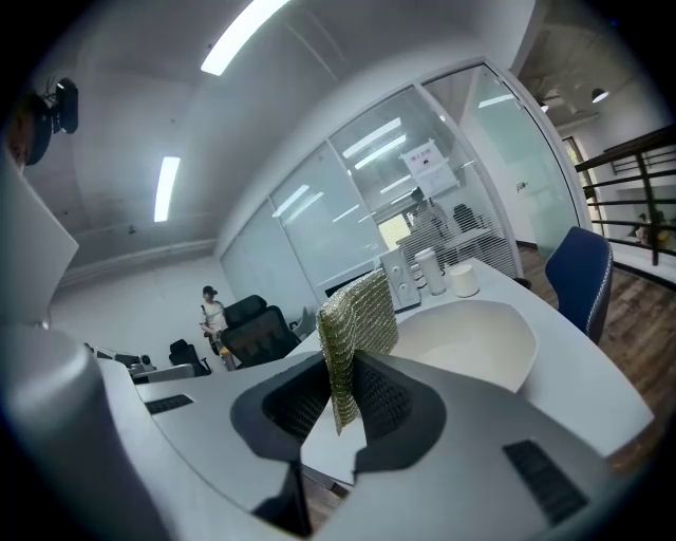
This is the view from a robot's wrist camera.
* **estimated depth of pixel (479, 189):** 102.7 centimetres
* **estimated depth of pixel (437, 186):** 117.2 centimetres
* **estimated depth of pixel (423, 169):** 118.4 centimetres
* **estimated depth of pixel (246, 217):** 238.2 centimetres
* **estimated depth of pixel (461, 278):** 45.6 centimetres
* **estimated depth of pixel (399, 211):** 137.1 centimetres
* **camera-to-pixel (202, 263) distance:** 281.4 centimetres
